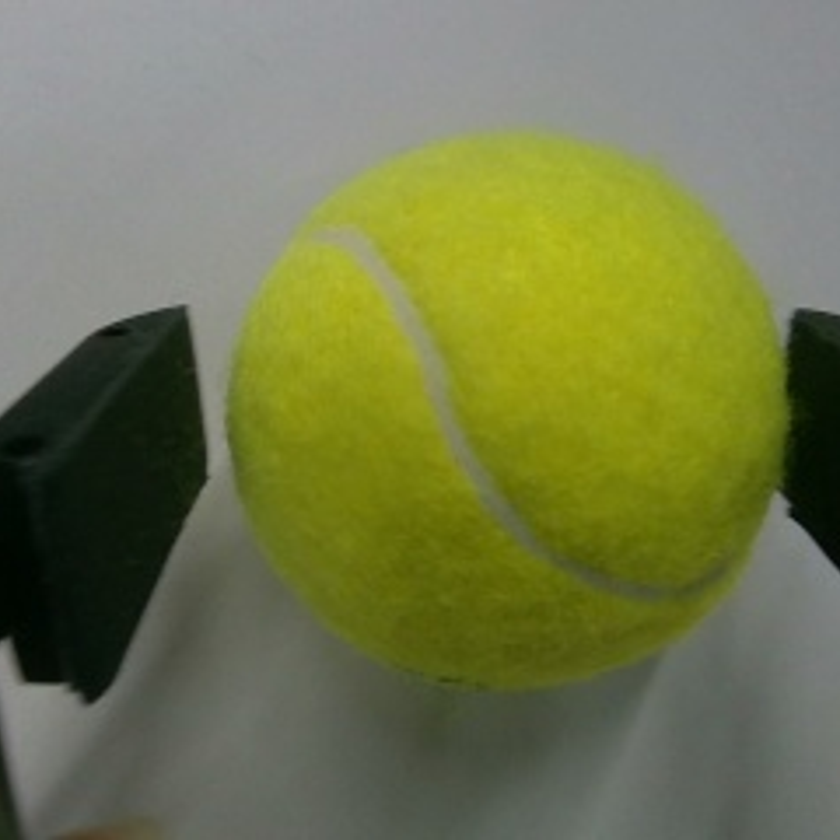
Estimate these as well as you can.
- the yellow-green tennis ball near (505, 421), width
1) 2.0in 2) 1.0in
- 1)
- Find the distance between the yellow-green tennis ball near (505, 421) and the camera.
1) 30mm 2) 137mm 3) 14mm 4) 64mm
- 4)
